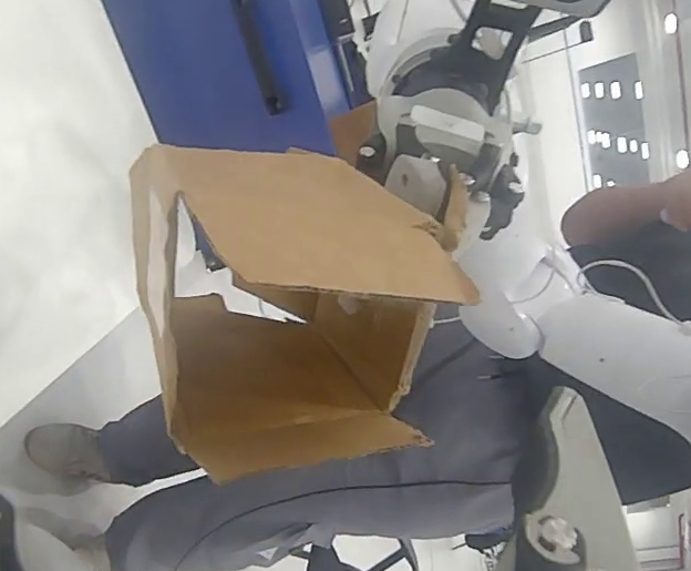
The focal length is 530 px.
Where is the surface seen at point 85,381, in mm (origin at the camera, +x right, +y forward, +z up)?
(-674, 1291, -244)

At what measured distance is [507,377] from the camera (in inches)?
30.67

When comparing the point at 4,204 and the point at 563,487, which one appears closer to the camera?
the point at 563,487

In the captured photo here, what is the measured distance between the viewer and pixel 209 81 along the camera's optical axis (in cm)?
67.7

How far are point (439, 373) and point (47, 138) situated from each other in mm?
613

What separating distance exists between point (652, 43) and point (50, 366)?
7.39m

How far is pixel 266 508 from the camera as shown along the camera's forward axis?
0.84m

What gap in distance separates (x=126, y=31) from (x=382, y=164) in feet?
1.71

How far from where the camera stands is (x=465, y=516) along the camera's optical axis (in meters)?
0.79

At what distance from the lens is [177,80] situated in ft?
2.20

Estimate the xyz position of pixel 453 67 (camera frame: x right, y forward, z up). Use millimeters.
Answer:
(60, 328, 122)

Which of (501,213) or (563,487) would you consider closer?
(563,487)

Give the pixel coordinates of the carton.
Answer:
[278,314]

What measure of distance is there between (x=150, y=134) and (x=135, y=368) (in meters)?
1.05

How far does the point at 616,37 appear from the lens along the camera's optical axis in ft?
20.81

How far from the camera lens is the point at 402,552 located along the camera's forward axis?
165.8 cm

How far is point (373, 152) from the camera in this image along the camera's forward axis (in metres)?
0.28
